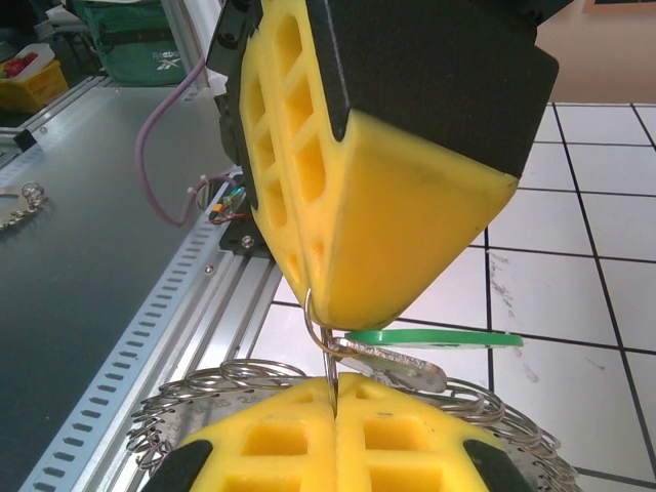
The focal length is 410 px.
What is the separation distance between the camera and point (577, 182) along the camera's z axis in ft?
1.513

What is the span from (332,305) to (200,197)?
47.9cm

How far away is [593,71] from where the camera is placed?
0.585m

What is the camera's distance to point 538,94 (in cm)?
7.8

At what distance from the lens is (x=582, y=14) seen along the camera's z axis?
0.548 meters

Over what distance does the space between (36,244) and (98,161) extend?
0.570ft

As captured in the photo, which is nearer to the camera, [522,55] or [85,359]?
[522,55]

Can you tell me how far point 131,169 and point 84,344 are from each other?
11.53 inches

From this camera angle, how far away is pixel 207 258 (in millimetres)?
439

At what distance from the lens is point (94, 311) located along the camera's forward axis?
407 millimetres

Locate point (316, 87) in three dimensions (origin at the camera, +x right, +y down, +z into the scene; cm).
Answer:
(-0.2, -2.6, 6.5)

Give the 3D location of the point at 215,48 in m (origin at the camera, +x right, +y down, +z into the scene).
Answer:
(-0.033, -0.059, 0.118)

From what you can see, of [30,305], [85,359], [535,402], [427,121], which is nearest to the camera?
[427,121]

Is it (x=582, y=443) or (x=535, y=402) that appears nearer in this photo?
(x=582, y=443)

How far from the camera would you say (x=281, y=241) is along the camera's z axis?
0.292 ft

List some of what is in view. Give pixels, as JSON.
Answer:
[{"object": "green key", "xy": [436, 339]}]

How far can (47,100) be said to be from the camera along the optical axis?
2.410 meters

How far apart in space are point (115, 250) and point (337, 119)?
474mm
